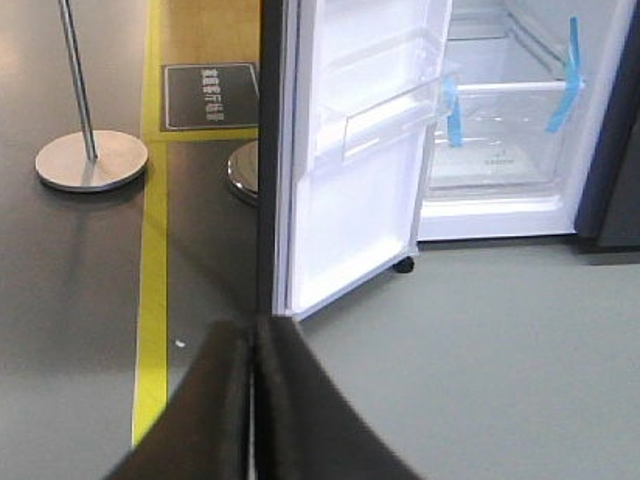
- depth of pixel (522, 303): 1.52 metres
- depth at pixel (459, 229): 1.64 metres
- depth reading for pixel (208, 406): 0.09 metres
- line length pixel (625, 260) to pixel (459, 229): 0.34 metres
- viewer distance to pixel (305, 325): 1.44 metres
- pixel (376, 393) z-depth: 1.32 metres
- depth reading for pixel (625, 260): 1.65 metres
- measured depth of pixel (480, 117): 1.52 metres
